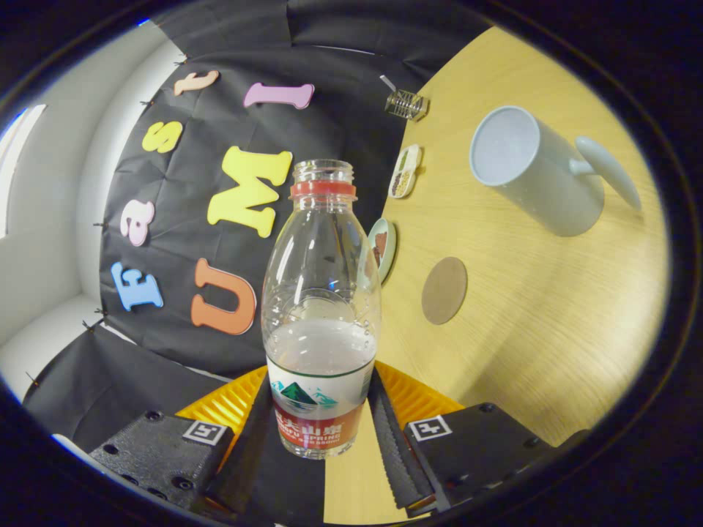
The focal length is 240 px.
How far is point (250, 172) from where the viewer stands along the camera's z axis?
30.18 inches

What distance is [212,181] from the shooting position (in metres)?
0.773

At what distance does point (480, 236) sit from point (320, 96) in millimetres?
861

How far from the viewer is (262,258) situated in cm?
81.9

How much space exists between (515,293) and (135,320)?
1.493 m

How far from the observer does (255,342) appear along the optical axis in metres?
0.875

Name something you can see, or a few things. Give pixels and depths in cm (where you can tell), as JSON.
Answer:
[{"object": "round brown coaster", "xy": [444, 290], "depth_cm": 33.7}, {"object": "bottle", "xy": [321, 307], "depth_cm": 9.8}, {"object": "small wire holder", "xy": [405, 105]}, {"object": "small plate-like disc", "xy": [383, 249], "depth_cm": 57.5}, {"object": "small oval dish", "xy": [405, 171], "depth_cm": 59.9}, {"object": "pale grey cup", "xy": [534, 171]}]

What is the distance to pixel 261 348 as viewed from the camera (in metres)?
0.879

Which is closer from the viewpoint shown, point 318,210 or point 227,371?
point 318,210

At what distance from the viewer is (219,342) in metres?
0.874

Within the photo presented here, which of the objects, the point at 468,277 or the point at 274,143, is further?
the point at 274,143

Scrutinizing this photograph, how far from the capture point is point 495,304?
0.230 meters

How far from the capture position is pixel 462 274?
30.5 cm

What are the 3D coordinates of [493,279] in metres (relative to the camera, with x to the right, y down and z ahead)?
(0.167, 0.020, 0.246)

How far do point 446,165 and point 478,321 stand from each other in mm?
343

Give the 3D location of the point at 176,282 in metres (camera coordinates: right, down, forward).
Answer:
(-0.756, 0.091, 0.839)

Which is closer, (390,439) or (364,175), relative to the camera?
(390,439)

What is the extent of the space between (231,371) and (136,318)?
63.6 centimetres
